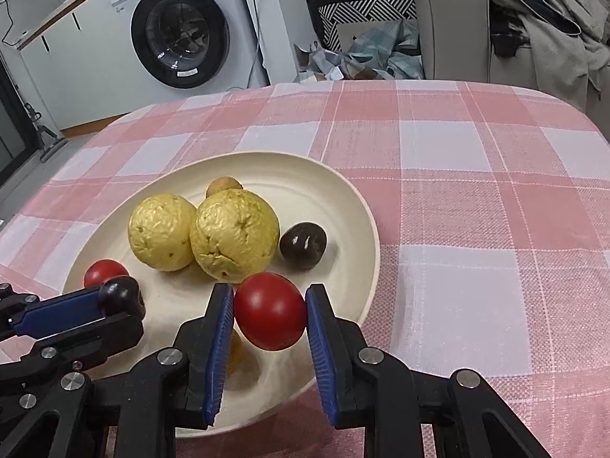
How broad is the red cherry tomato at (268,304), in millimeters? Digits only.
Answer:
25
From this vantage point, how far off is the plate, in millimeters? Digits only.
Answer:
213
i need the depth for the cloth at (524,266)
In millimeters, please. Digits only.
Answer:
137
